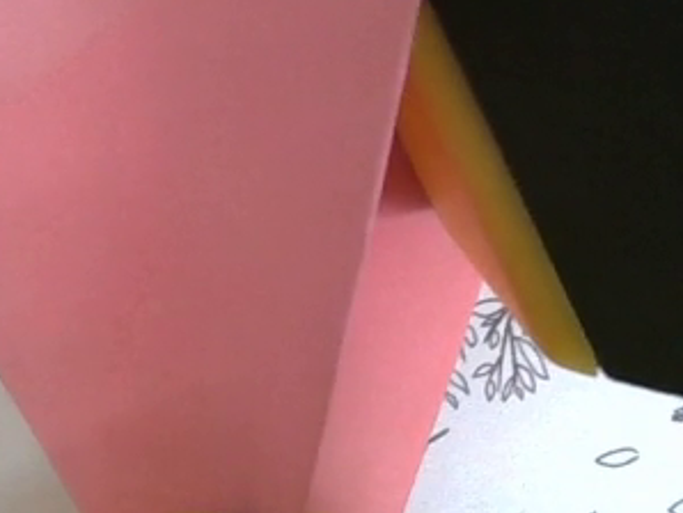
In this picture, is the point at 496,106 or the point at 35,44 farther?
the point at 35,44

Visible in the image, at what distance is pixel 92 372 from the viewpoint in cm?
10.0

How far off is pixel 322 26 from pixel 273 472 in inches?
2.03

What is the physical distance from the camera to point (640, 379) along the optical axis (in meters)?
0.07

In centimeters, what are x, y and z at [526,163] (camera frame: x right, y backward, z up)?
(1.3, -6.8, 0.7)

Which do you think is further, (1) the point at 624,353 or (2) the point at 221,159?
(2) the point at 221,159

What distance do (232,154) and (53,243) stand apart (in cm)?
2.3

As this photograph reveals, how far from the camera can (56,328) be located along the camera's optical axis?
0.326 feet

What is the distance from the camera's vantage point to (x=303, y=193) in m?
0.10

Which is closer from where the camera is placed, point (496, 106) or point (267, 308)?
point (496, 106)

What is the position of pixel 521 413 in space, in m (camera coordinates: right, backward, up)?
(0.021, -0.112, -0.019)

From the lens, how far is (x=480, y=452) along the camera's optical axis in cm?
11.1

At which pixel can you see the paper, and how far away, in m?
(179, 21), 0.101 m

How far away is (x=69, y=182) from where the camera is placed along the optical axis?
99 mm

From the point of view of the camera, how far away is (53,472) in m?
0.10

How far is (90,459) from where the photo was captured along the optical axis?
100 millimetres

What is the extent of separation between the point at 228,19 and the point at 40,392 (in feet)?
0.16
